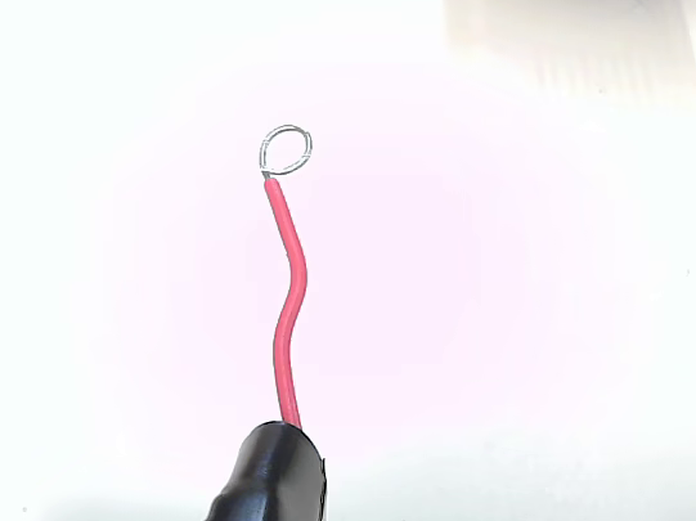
Behind point 229,362, at a greater camera distance, sits point 636,30, by 1.7 inches.
The real-world distance between point 672,268 and point 149,398 is approximately 6.2 inches.
Measured from the camera, point 683,363 is 9.3 inches away.
